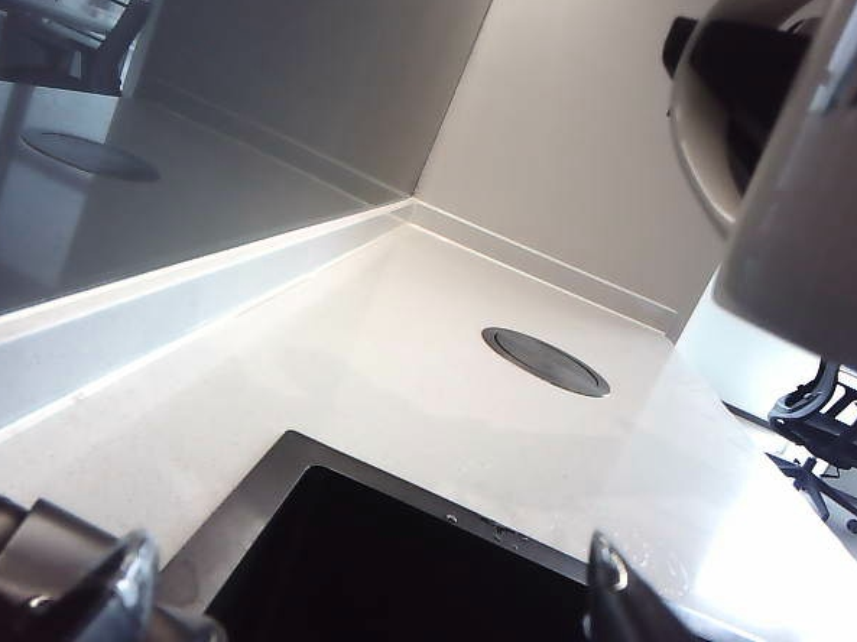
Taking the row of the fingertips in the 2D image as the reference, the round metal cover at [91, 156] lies above it.
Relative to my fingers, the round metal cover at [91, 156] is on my left.
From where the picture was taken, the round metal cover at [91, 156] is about 329 mm away.
